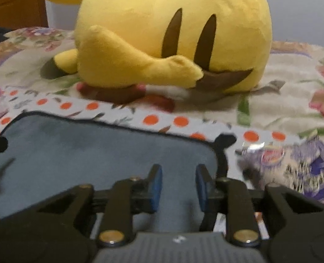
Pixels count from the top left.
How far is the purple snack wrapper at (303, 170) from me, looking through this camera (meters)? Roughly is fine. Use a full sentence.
The purple snack wrapper at (303, 170) lies at roughly 0.19 m from the camera.
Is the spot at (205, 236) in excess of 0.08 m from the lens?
No.
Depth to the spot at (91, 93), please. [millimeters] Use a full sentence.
The camera sees the spot at (91, 93) at a depth of 413 mm.
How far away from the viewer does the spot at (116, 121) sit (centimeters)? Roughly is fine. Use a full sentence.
The camera sees the spot at (116, 121) at a depth of 32 cm.
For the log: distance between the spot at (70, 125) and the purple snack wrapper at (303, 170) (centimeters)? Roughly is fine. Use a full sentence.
As the crow flies, the spot at (70, 125) to the purple snack wrapper at (303, 170) is 29 cm.
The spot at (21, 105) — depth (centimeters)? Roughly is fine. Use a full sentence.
Seen from the camera, the spot at (21, 105) lies at a depth of 36 cm.
